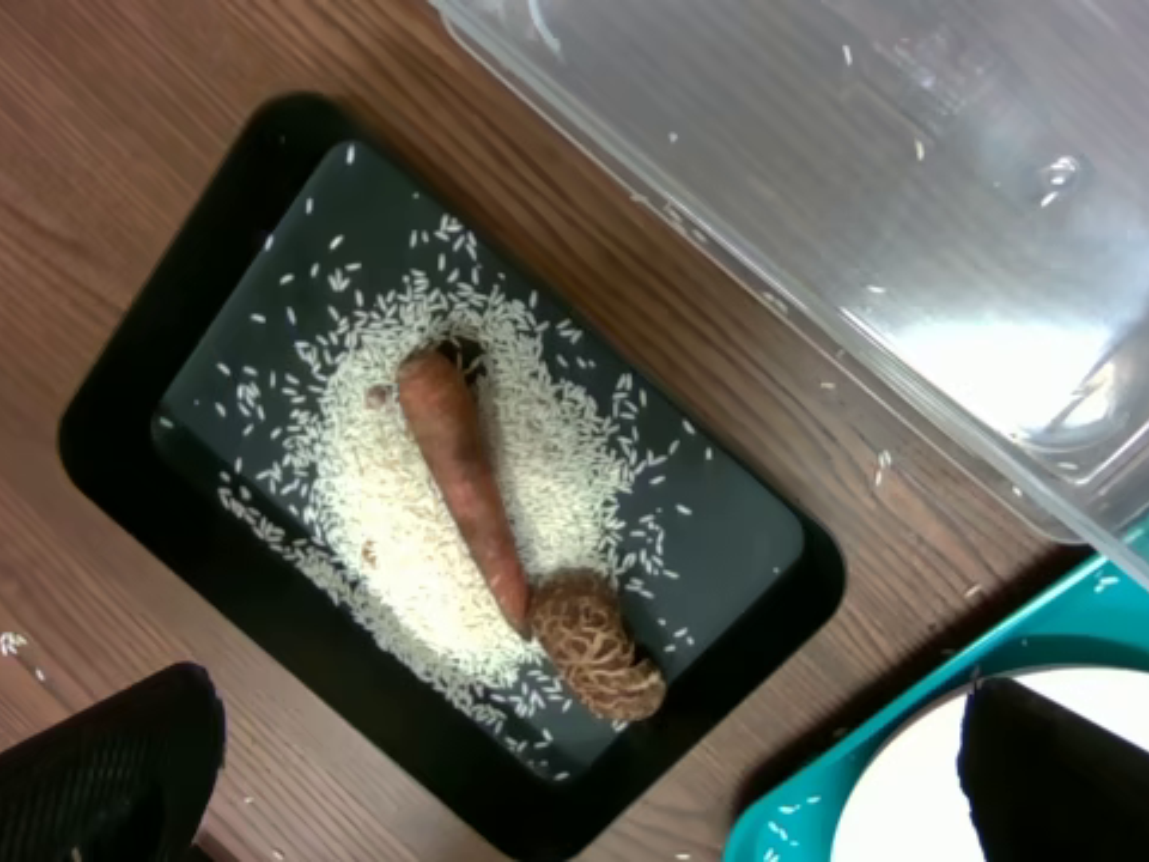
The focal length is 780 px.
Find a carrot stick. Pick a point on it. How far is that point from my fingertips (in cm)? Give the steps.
Where the fingertips would meet: at (585, 709), depth ≈ 9.5 cm
Carrot stick: at (434, 391), depth ≈ 29.6 cm
Ahead = object depth - fingertip depth = 29.6 - 9.5 = 20.1 cm
Right of the fingertips ≈ -6.0 cm
Down from the fingertips ≈ -5.0 cm
Total distance = √(ahead² + right² + down²) = √(20.1² + (-6.0)² + (-5.0)²) = 21.6 cm
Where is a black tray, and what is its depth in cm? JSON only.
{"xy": [152, 446], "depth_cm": 34.6}
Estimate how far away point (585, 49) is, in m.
0.284
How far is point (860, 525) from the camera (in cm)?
30.7
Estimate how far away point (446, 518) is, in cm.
32.5
